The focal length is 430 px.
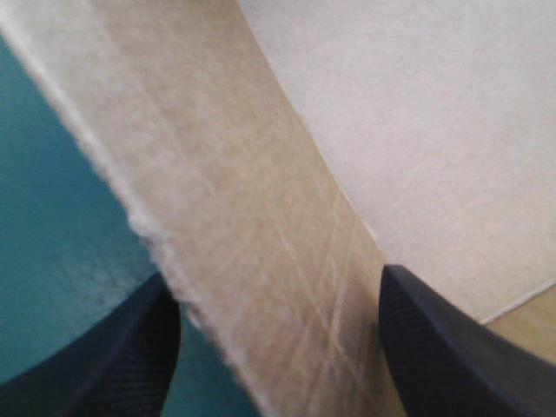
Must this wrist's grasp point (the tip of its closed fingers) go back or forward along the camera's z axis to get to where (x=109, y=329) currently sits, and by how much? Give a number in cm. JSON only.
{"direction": "back", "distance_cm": 3.4}

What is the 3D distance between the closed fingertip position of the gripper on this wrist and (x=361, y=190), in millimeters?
71

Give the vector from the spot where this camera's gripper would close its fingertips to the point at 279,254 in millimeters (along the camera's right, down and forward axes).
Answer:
(0, -16, -22)

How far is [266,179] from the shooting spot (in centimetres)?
11.1

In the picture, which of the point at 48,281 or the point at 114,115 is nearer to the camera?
the point at 114,115

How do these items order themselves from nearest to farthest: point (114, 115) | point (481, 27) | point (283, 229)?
point (114, 115), point (283, 229), point (481, 27)

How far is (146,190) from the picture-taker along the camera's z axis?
6.9cm

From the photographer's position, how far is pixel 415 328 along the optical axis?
0.093 metres

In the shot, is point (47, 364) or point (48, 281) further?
point (48, 281)

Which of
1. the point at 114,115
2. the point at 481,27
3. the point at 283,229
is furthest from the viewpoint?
the point at 481,27

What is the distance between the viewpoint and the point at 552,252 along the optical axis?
7.02 inches

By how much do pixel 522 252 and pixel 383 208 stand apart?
0.060 m

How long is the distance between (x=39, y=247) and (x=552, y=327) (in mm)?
203

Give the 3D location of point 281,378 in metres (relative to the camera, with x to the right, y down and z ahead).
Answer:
(0.001, 0.035, 0.079)

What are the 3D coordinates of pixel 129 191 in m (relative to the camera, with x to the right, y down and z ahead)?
(-0.022, 0.001, 0.066)

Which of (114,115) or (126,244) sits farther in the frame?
(126,244)

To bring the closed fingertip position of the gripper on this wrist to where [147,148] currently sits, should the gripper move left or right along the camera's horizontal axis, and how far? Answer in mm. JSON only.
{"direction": "left", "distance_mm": 23}

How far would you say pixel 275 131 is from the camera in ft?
0.446

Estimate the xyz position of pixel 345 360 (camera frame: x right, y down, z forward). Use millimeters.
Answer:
(17, 41, 102)

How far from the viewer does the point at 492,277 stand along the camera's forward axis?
0.590 ft

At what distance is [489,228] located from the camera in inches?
6.96

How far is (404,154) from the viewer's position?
172mm

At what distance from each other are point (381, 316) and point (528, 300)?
0.100 meters

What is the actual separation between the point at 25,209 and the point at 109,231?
3.4 cm

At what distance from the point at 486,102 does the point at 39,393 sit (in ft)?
0.557

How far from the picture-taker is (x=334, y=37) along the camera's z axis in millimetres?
166

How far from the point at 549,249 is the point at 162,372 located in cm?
15.9
